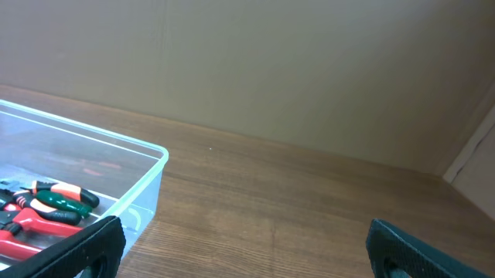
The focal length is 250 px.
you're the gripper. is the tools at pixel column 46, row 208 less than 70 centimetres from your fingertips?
Yes

